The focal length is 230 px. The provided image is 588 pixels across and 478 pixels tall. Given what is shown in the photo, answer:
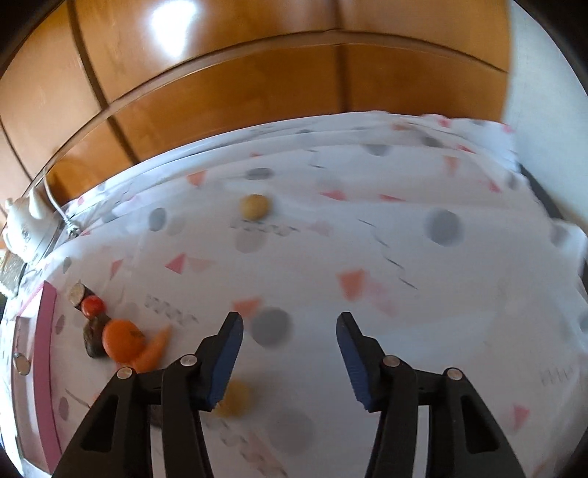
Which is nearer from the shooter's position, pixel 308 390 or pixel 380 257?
pixel 308 390

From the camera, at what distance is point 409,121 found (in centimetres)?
26.3

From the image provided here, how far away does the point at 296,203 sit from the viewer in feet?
0.698

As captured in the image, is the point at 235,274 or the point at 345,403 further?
the point at 235,274

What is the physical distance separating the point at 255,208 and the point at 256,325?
109mm

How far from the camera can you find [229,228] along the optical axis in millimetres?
220

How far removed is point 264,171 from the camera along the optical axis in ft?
0.755

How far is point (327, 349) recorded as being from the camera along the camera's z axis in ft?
0.449

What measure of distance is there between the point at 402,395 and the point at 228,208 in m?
0.226

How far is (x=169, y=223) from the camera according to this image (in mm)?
240

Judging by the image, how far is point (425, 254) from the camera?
0.160 metres

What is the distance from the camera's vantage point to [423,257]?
0.525 ft

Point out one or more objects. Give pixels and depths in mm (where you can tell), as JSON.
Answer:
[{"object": "small red fruit", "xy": [93, 305]}, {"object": "carrot", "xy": [154, 349], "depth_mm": 144}, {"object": "counter", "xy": [404, 228], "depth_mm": 165}]

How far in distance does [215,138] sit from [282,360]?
324mm

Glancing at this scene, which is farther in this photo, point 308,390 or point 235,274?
point 235,274

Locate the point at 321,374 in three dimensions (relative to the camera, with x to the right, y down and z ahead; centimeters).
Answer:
(2.0, 7.5, 12.8)

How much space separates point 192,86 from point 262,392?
0.380 meters

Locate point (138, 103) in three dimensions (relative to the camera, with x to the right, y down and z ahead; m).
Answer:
(-0.242, -0.246, 0.240)
